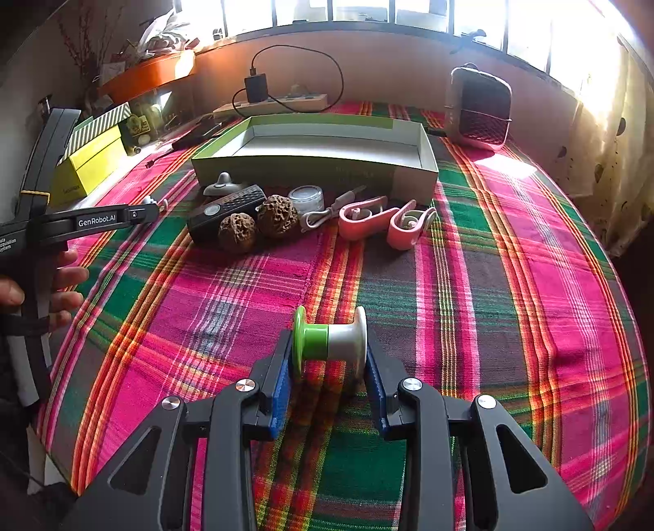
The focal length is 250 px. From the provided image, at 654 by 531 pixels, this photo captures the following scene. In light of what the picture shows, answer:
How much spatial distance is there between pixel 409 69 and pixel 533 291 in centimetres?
54.9

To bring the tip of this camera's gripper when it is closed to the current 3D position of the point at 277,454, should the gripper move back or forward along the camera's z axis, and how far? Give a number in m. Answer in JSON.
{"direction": "back", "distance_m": 0.037}

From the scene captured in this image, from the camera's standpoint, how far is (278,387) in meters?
0.075

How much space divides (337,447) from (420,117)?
545 mm

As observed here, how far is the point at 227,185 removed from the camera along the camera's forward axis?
0.199 meters

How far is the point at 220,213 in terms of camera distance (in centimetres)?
17.2

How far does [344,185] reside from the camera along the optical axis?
0.211 metres

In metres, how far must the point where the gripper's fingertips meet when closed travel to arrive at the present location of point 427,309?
0.063

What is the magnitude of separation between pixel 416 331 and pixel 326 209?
11.0 cm

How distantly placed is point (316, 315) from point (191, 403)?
8.5cm

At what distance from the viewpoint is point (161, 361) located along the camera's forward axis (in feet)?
0.396

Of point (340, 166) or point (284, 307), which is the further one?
point (340, 166)

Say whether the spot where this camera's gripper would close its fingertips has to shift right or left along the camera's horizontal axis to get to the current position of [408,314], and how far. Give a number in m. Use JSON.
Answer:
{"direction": "right", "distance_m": 0.047}

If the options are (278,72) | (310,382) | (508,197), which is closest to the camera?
(310,382)

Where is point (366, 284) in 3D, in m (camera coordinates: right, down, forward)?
(0.025, 0.007, 0.153)

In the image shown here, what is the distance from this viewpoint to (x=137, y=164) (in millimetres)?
361

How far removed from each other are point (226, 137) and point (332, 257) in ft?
0.737

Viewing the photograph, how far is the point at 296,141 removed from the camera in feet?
0.998

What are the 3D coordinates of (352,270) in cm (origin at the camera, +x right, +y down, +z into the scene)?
(1.7, -0.2, 16.1)

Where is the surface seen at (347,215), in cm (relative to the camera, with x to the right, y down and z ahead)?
(1.6, -4.3, 18.0)

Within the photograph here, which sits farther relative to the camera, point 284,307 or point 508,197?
point 508,197

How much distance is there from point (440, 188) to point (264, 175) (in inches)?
6.83

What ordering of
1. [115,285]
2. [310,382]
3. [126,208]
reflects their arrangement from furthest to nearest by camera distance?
[115,285]
[126,208]
[310,382]

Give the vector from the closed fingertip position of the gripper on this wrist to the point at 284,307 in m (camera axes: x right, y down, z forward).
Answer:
(-0.025, -0.017, 0.016)

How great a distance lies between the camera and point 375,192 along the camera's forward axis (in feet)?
0.682

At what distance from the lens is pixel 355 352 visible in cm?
9.7
